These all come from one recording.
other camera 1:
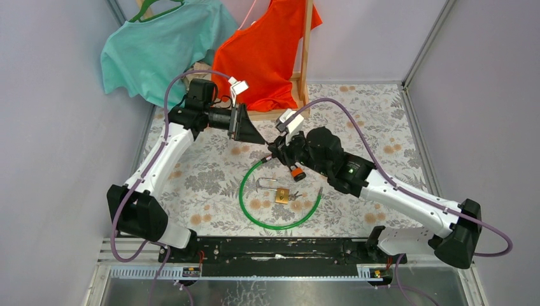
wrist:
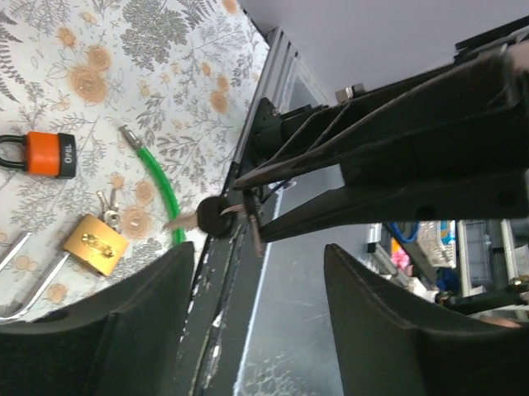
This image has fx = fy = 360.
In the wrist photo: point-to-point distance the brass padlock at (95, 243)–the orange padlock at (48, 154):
10.0 centimeters
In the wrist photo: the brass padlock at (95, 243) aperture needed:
5.7 centimeters
